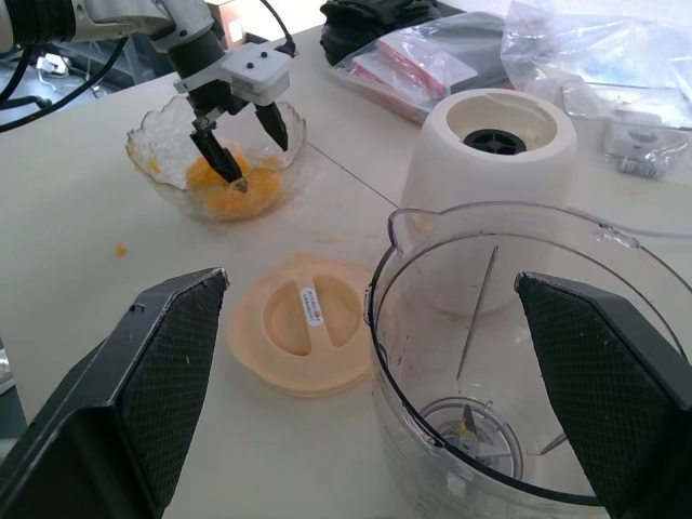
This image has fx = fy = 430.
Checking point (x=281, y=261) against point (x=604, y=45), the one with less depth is point (x=281, y=261).
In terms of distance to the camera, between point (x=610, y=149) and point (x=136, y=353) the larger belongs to point (x=610, y=149).
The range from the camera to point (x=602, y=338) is 7 cm.
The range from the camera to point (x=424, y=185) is 31 cm.
